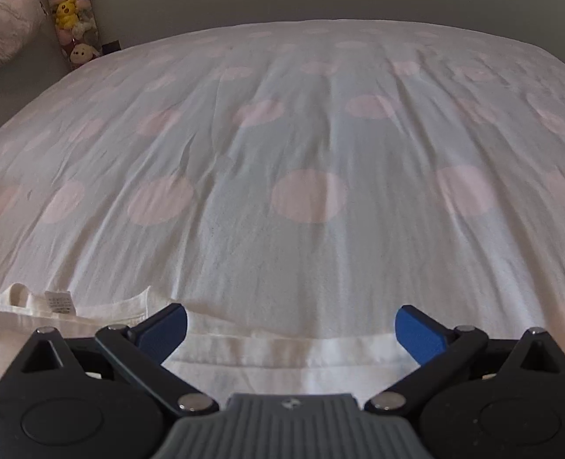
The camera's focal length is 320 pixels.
Operator: Give the 3D distance separating the spot at pixel (188, 140) and the spot at pixel (133, 1). I need it in centimetres.
Robot: Close to 183.6 cm.
Operator: Going by depth from the camera, is the spot at pixel (107, 265) the nearer one relative to the spot at pixel (92, 10)?
Robot: yes
Operator: Taking depth into account, what's the distance between the spot at pixel (57, 74) and the spot at pixel (445, 259), in centimetres?
Robot: My estimate is 231.0 cm.
Operator: How much further from the lens than the spot at pixel (363, 236) is the spot at pixel (188, 140), in centimetres?
Robot: Roughly 13.8 cm farther from the camera.
Operator: Which is closest to the camera between the spot at pixel (445, 259) and the spot at pixel (133, 1)?
Robot: The nearer one is the spot at pixel (445, 259).
Operator: What is the distance between the spot at pixel (92, 10) and the spot at pixel (107, 265), measured point to point, in centimetres?
Robot: I'd say 216.9 cm.
Operator: What's the z-distance of the spot at pixel (57, 74) from the camera, in centimetres?
Robot: It's about 156.8 cm away.
